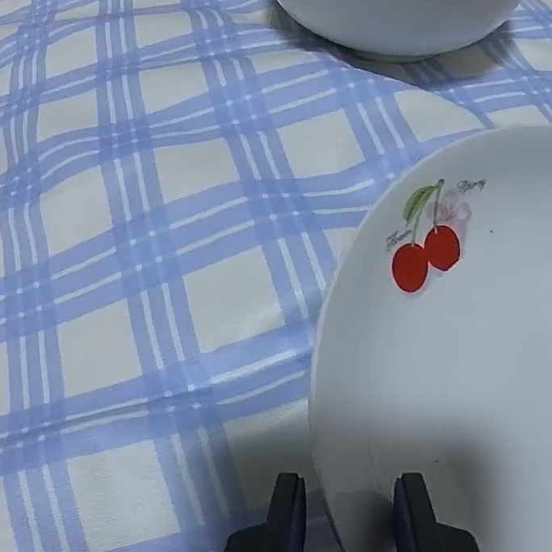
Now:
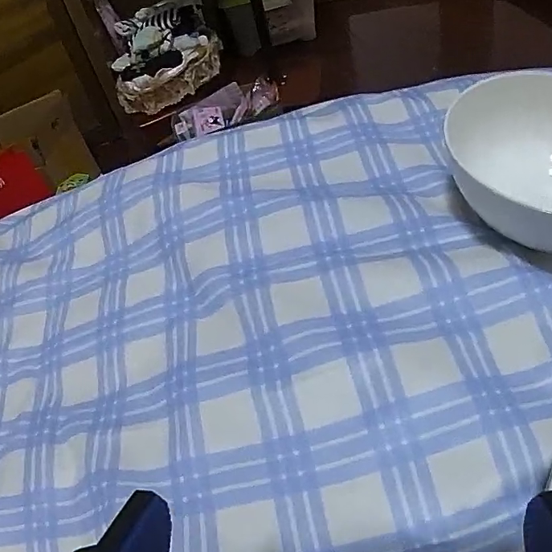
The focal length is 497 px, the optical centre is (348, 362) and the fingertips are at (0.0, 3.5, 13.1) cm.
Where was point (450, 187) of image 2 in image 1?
[270, 2]
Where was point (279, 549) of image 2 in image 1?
[6, 404]
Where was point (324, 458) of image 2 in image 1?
[65, 287]
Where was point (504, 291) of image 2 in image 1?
[308, 86]
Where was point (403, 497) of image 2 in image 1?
[152, 330]
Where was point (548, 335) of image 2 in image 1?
[362, 133]
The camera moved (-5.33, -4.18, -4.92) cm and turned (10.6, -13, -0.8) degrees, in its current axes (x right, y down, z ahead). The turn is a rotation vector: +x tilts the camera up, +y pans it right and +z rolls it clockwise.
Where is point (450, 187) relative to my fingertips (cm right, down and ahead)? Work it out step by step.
Match in image 1: (270, 2)
Lens distortion: too large to triangulate
Estimated depth ~ 31.1 cm
Right of the camera ~ 6.8 cm
Down from the camera ~ -11.6 cm
Offset = (right, down, depth) - fingertips = (6.8, -11.6, 31.1) - (0.0, 3.5, 13.1) = (6.8, -15.1, 18.0) cm
Would the fingertips close on that exact spot? no
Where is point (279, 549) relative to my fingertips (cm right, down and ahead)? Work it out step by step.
Match in image 1: (6, 404)
Lens distortion: too large to triangulate
Estimated depth ~ 20.8 cm
Right of the camera ~ -3.1 cm
Down from the camera ~ 8.3 cm
Offset = (right, down, depth) - fingertips = (-3.1, 8.3, 20.8) - (0.0, 3.5, 13.1) = (-3.1, 4.8, 7.7) cm
Would the fingertips close on that exact spot? no
